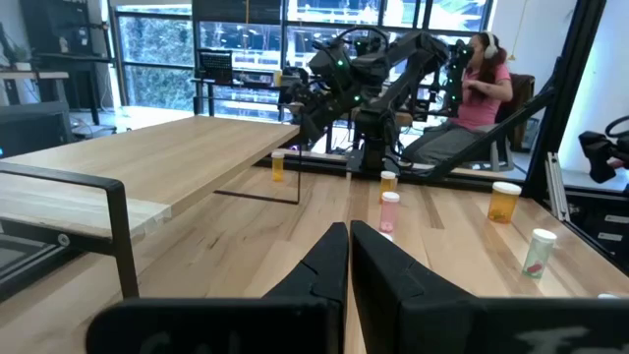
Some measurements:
Based on this wrist cam shot, is the small green bottle left of where the TCP is now? no
Along the direction of approach, how far does the small green bottle lie ahead of the tips in cm? Roughly is fine. Write numbers in words. twenty-seven centimetres
What is the up/down distance the TCP must travel in the tool frame to align with the small green bottle in cm? Roughly is fine. Write numbers in words. sixteen centimetres down
